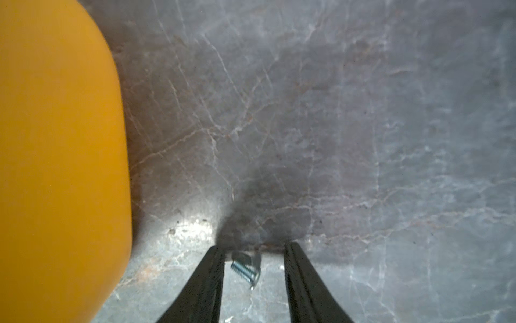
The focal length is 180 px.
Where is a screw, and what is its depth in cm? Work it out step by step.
Pixel: (244, 270)
Endpoints: (237, 260), (257, 281)
Span in pixels = sqrt((257 - 237)**2 + (281 - 260)**2) = 29 px
True span ~ 1.7 cm
Distance from the camera = focal length * true span / span in pixels = 180 * 1.7 / 29 = 10.6 cm
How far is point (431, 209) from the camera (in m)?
0.09
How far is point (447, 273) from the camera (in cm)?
9.6
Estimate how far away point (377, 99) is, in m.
0.08
